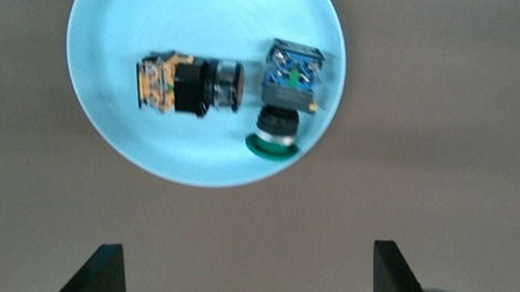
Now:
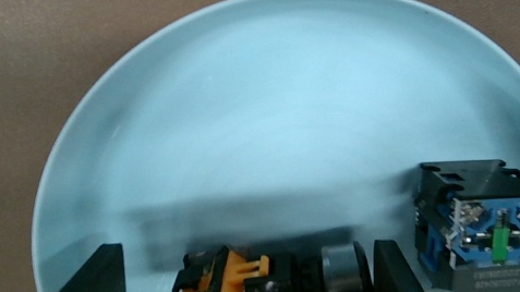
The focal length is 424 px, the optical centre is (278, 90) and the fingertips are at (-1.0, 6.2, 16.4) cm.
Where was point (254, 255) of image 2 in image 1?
[186, 55]
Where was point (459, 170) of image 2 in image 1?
[290, 43]
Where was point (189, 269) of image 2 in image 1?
[151, 55]
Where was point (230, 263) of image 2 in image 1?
[174, 55]
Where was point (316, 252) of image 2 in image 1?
[216, 60]
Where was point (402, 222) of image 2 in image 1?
[259, 67]
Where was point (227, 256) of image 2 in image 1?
[173, 53]
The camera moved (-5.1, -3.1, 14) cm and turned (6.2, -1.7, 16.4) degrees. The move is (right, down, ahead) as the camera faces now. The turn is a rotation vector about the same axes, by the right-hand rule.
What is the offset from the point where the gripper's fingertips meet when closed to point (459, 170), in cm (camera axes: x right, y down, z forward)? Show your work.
Same point in image 1: (290, 43)
Lens distortion: small
With the camera's turn undone = (290, 43) rotated by (-6.2, 1.7, -16.4) degrees = (295, 85)
Parallax in x = 295 − 459 = -164 px
Pixels from centre = 295 − 278 = 17 px
Depth = (focal length × move right − pixels from centre × move ahead) / parallax = (424 × (-5.1) − 17 × 14) / (-164) = (-2162.4 − 238) / (-164) = -2400.4 / (-164) = 14.6 cm
Right of the camera = (x − centre x) × depth / focal length = (459 − 278) × 14.6 / 424 = 6.2 cm
Down from the camera = (y − centre y) × depth / focal length = (170 − 90) × 14.6 / 424 = 2.8 cm
Offset = (right, down, depth) − fingertips = (6.2, 2.8, 14.6) − (-1.0, 6.2, 16.4) = (7.2, -3.4, -1.8) cm
Is that point where the fingertips would close? no
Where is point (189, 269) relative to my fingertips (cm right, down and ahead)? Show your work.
Same point in image 1: (151, 55)
Lens distortion: small
With the camera's turn undone = (151, 55) rotated by (-6.2, 1.7, -16.4) degrees = (166, 136)
Parallax in y = 136 − 269 = -133 px
Pixels from centre = 136 − 90 = 46 px
Depth = (focal length × move down − pixels from centre × move ahead) / parallax = (424 × (-3.1) − 46 × 14) / (-133) = (-1314.4 − 644) / (-133) = -1958.4 / (-133) = 14.7 cm
Right of the camera = (x − centre x) × depth / focal length = (189 − 278) × 14.7 / 424 = -3.1 cm
Down from the camera = (y − centre y) × depth / focal length = (269 − 90) × 14.7 / 424 = 6.2 cm
Offset = (right, down, depth) − fingertips = (-3.1, 6.2, 14.7) − (-1.0, 6.2, 16.4) = (-2.1, 0.0, -1.7) cm
Is that point where the fingertips would close? maybe
